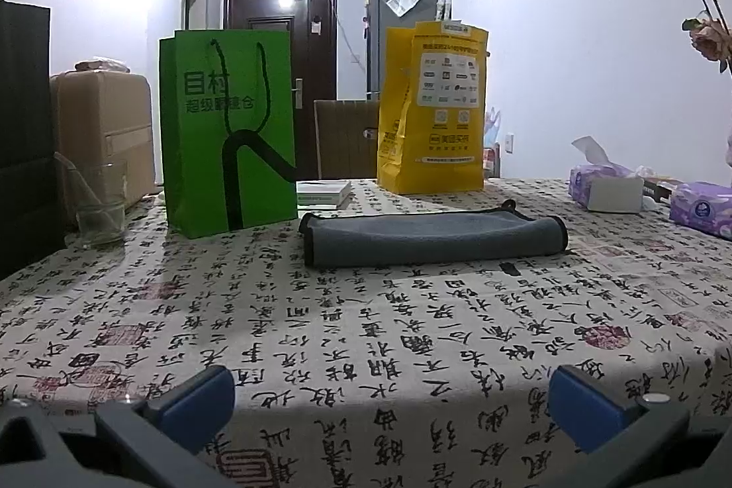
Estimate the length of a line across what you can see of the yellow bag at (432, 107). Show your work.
Actual size ≈ 19.5 cm
Edges: (379, 106), (483, 109)
Size in the image = √((483 - 379)² + (109 - 106)²) = 104 px
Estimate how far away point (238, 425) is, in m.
0.267
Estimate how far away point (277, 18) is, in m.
4.524
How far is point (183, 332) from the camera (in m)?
0.355
